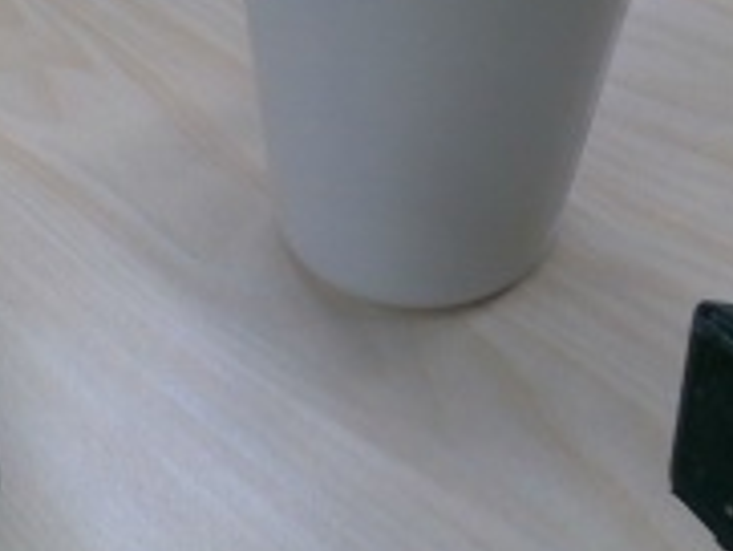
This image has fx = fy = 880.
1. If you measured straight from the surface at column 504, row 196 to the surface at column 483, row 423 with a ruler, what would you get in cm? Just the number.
4.9
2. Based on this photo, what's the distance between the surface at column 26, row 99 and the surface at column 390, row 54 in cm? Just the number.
15.6
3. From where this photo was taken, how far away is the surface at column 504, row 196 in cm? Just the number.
18.0
